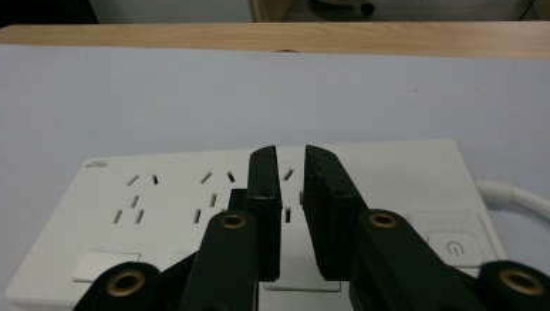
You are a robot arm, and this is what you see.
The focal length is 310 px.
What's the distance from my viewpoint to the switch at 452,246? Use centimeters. Close to 12.0 cm.
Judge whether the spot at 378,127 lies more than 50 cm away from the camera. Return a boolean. False
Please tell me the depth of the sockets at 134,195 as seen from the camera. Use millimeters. The camera is 164 mm from the sockets at 134,195.
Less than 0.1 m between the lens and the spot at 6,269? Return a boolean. False
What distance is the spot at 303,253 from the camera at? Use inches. Looks like 5.0 in.
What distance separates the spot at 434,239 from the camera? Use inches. Depth: 4.8 in.
